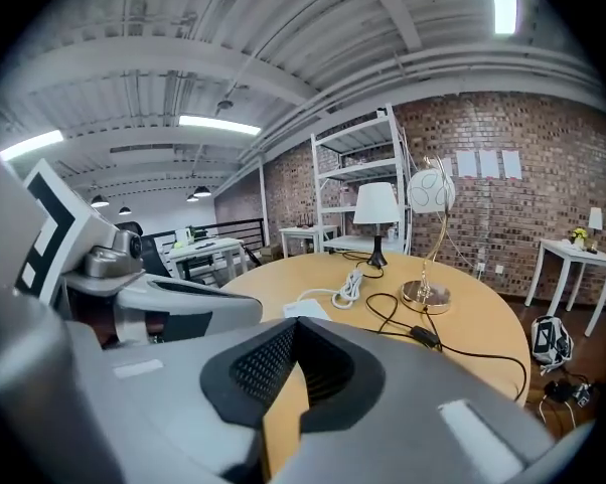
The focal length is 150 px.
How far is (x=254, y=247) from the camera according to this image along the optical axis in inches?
147.54

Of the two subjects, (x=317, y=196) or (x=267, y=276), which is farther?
(x=317, y=196)

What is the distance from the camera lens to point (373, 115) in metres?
1.627

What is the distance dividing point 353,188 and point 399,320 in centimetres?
210.3

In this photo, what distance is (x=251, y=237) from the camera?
3.744m

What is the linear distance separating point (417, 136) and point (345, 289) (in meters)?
2.100

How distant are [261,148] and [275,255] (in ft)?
7.815

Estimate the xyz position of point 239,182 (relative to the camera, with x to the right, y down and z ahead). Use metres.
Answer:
(-1.996, -1.869, 4.372)

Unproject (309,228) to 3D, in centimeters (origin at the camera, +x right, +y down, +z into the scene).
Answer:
(9.9, -19.8, 228.0)

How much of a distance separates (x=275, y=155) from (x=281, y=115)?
2.898ft

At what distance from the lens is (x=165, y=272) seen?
1.120m

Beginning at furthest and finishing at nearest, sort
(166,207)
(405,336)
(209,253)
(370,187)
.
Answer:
1. (166,207)
2. (209,253)
3. (370,187)
4. (405,336)

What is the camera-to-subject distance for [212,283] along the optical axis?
235.4cm

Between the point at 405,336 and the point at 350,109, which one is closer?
the point at 405,336

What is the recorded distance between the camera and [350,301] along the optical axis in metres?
0.389

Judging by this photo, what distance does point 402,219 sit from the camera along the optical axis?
47.34 inches

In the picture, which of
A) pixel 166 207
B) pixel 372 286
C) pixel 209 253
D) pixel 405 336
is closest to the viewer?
pixel 405 336

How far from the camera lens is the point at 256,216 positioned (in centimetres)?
399.1

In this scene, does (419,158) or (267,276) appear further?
(419,158)

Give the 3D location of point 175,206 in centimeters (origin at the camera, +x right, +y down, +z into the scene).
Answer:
(-456.2, -128.2, 441.8)

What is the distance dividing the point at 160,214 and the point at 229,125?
14.931 ft

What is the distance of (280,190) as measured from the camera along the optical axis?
3.191m

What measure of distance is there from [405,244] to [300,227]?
154.9 centimetres
